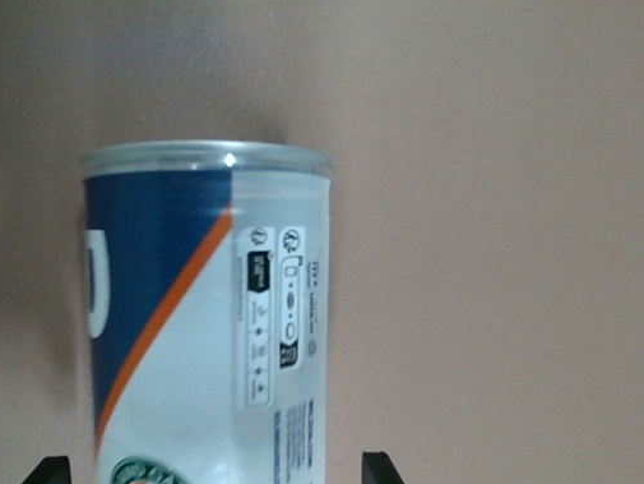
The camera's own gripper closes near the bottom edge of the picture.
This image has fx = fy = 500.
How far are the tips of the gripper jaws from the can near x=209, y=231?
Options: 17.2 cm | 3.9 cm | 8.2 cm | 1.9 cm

8.2 cm

